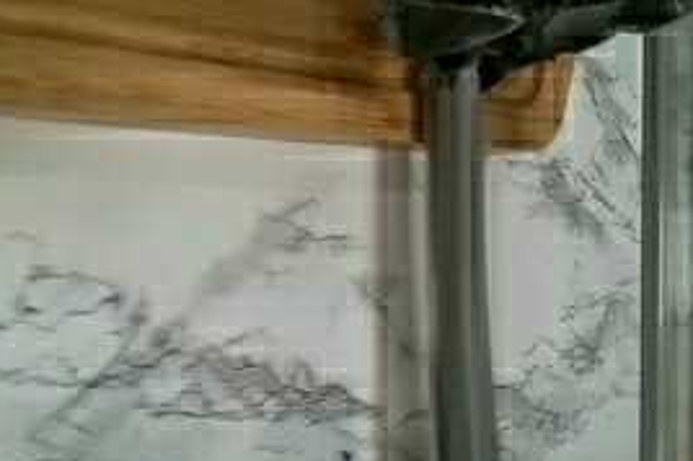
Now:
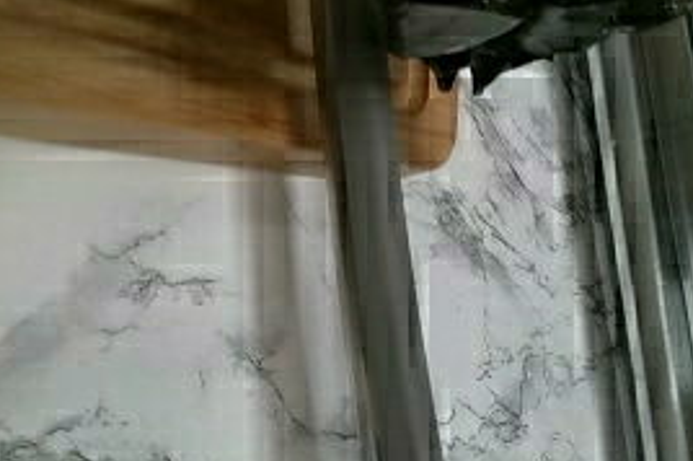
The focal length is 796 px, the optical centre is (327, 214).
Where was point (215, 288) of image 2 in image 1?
[349, 242]
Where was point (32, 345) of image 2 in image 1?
[219, 283]
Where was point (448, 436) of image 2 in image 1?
[528, 364]
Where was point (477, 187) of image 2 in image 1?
[584, 154]
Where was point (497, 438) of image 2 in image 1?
[572, 369]
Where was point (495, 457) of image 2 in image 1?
[568, 383]
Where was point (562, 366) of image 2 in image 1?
hidden
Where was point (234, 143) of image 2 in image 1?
[372, 140]
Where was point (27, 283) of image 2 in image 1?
[218, 240]
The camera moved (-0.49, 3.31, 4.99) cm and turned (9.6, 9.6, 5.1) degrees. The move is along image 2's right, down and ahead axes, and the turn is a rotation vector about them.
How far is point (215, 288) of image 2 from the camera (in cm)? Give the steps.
Match in image 1: (349, 242)
Lens distortion: small
With the camera's turn undone = (349, 242) rotated by (-9.6, -9.6, -5.1) degrees = (222, 383)
Disparity in y = 383 - 288 = 95 px
Pixels from centre = 383 - 214 = 169 px
Depth = (focal length * move down - pixels from centre * move ahead) / disparity = (796 * 3.31 - 169 * 4.99) / 95 = (2634.76 - 843.31) / 95 = 1791.45 / 95 = 18.9 cm
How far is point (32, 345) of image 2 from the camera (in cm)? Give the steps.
Match in image 1: (219, 283)
Lens distortion: small
With the camera's turn undone = (219, 283) rotated by (-9.6, -9.6, -5.1) degrees = (86, 443)
Disparity in y = 443 - 345 = 98 px
Pixels from centre = 443 - 214 = 229 px
Depth = (focal length * move down - pixels from centre * move ahead) / disparity = (796 * 3.31 - 229 * 4.99) / 98 = (2634.76 - 1142.71) / 98 = 1492.05 / 98 = 15.2 cm
